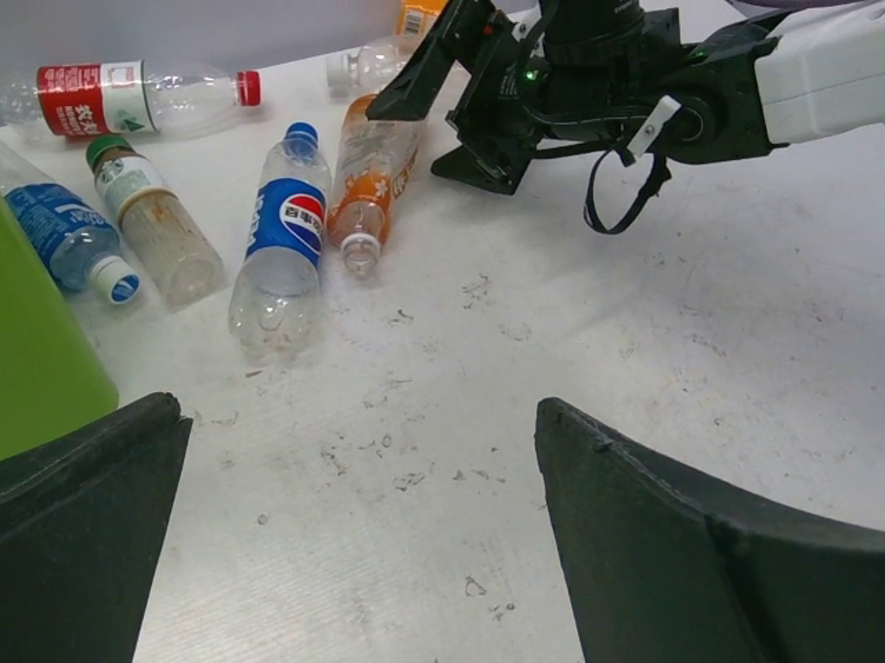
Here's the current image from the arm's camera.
> need width of the bottle @ 158,227
Give it in mm. No need to be exact.
about 51 mm
> how far the red cap @ 248,76 from the blue cap @ 300,127
Give it in mm. No need to be exact.
about 79 mm
> The bottle @ 158,227 is how far from the camera in mm? No need to be exact.
about 453 mm
> how far away is the blue cap @ 300,127 from the camera in this shot
Give it in mm. No need to be exact.
about 541 mm
